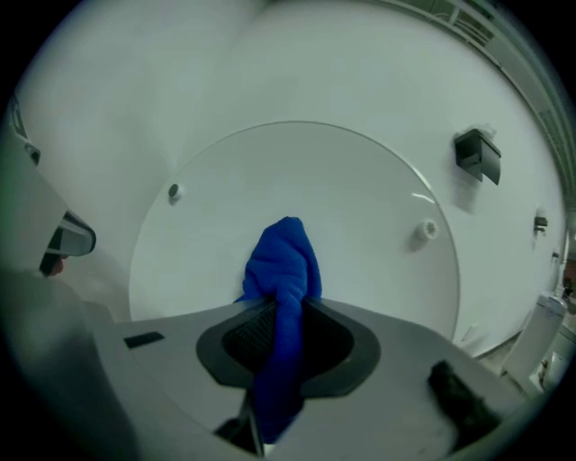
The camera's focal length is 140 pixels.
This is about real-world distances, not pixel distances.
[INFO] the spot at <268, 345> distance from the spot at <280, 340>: 1 cm
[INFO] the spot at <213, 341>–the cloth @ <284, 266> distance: 7 cm
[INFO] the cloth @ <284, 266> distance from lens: 11 cm
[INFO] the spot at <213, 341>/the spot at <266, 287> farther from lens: The spot at <266, 287>
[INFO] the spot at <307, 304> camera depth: 9 cm
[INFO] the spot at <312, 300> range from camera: 9 cm
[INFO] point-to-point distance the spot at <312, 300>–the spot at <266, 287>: 4 cm
